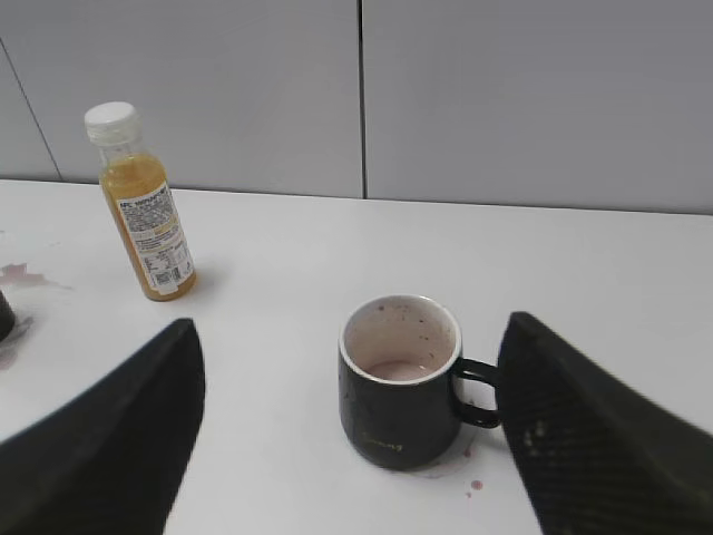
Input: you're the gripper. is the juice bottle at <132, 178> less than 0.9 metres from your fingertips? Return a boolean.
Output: True
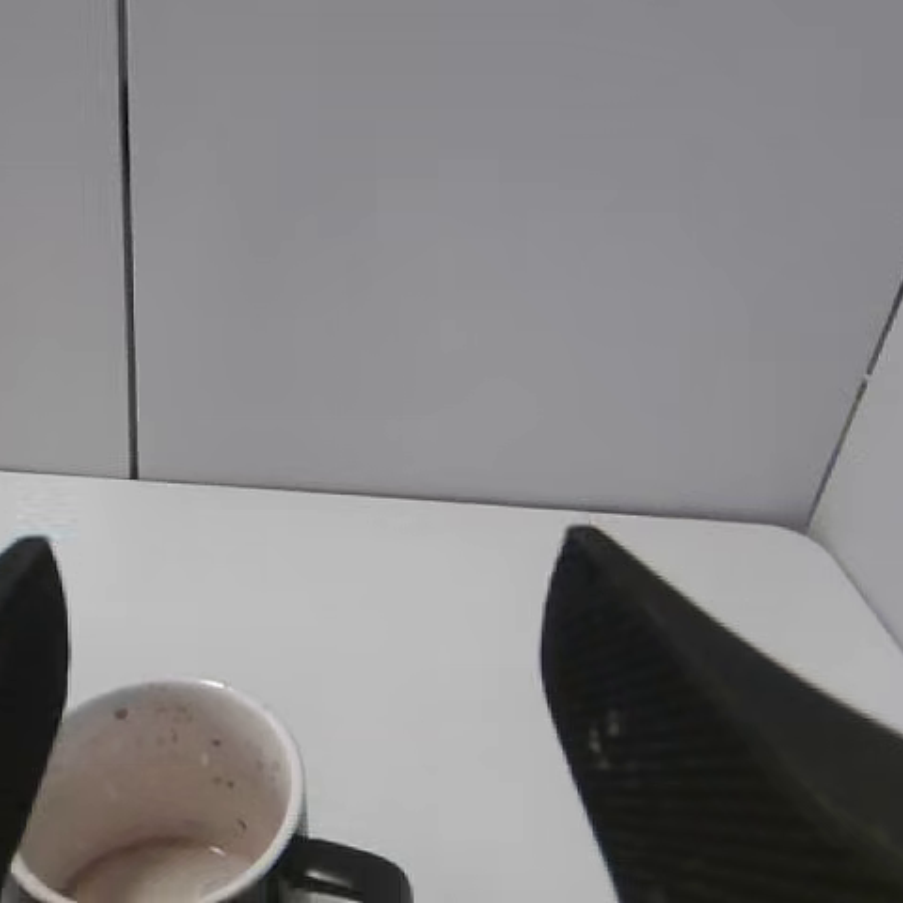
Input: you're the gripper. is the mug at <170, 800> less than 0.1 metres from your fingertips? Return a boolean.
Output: False
